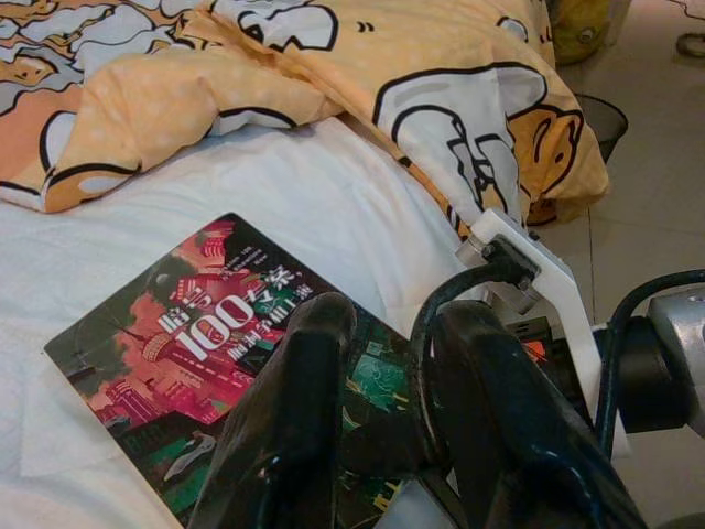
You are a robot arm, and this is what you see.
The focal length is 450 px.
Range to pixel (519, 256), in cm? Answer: 18.1 cm
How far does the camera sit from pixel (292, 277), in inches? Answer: 11.1 in
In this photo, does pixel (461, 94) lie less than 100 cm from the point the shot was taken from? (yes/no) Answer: Yes
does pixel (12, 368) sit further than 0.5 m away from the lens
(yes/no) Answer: No
